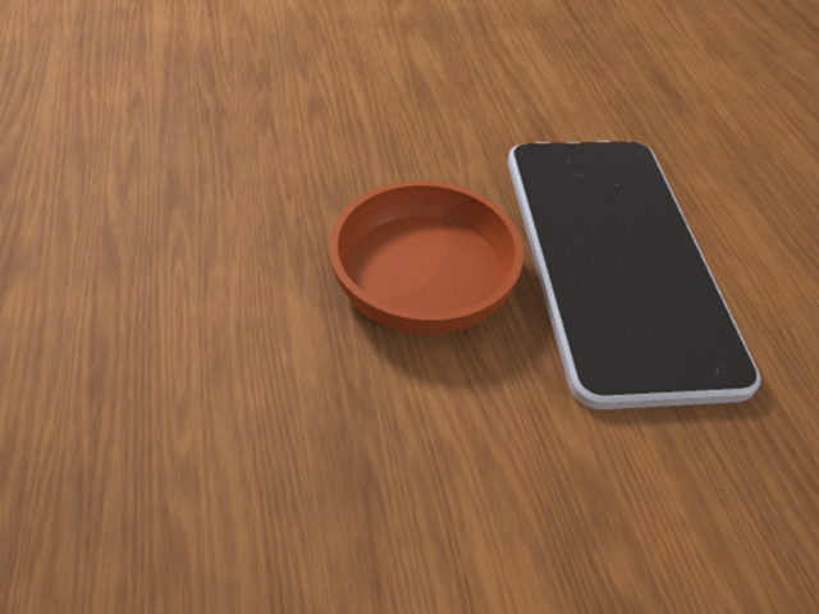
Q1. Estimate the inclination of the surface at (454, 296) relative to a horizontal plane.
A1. approximately 0 deg

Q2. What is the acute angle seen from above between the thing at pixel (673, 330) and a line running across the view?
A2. approximately 85 deg

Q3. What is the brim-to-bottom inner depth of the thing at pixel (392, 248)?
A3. approximately 15 mm

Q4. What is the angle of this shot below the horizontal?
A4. approximately 50 deg

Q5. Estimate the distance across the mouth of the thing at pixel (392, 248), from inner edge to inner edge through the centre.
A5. approximately 75 mm

